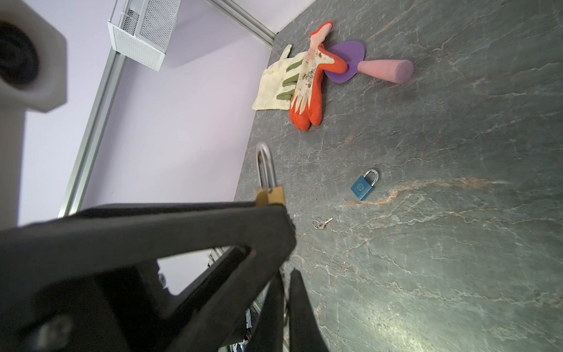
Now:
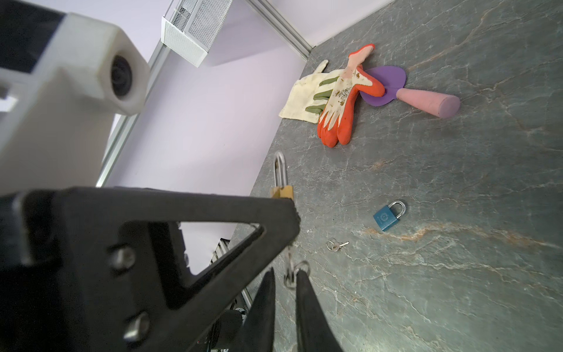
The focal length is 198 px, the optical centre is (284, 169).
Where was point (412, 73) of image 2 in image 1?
[370, 44]
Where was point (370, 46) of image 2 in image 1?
[329, 23]
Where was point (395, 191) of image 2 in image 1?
[368, 161]
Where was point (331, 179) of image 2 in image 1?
[309, 161]
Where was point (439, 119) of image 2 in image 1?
[398, 85]
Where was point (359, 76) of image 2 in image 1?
[321, 55]
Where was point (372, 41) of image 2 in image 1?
[330, 19]
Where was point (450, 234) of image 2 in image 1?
[418, 190]
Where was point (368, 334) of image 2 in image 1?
[360, 298]
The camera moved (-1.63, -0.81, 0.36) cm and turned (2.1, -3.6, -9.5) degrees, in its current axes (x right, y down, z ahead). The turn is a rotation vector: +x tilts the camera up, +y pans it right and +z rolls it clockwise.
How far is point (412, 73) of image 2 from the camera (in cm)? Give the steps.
Match in image 1: (370, 44)
Lens distortion: small, but non-square pixels can throw off triangulation
Depth ≈ 33.1 cm
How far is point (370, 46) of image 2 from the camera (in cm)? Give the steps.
Match in image 1: (329, 23)
Lens distortion: small, but non-square pixels can throw off triangulation
Depth ≈ 41.4 cm
